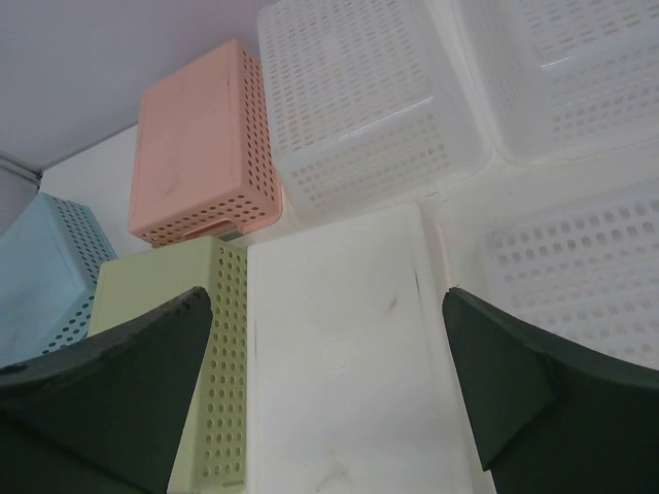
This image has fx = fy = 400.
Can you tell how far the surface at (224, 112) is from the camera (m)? Around 0.537 m.
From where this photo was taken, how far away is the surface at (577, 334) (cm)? It's roughly 34.9 cm from the lens.
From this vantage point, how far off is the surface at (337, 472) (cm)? Around 32.0 cm.
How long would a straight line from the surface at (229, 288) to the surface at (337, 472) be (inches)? approx 9.5 in
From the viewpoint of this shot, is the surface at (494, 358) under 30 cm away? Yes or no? yes
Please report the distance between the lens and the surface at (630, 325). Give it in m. The depth is 0.335 m.
